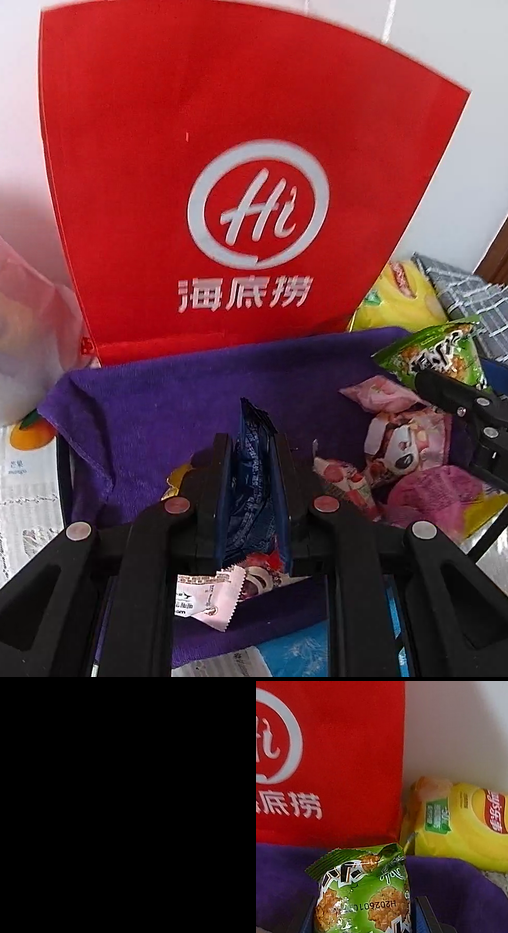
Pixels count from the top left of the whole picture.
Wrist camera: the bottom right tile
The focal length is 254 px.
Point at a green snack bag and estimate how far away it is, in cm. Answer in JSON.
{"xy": [364, 912], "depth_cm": 9.7}
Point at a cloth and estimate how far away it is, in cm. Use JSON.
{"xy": [257, 866], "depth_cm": 26.4}
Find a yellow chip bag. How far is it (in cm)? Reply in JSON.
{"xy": [479, 825], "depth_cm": 25.1}
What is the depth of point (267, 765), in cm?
18.5
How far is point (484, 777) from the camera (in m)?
0.306
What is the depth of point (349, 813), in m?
0.209
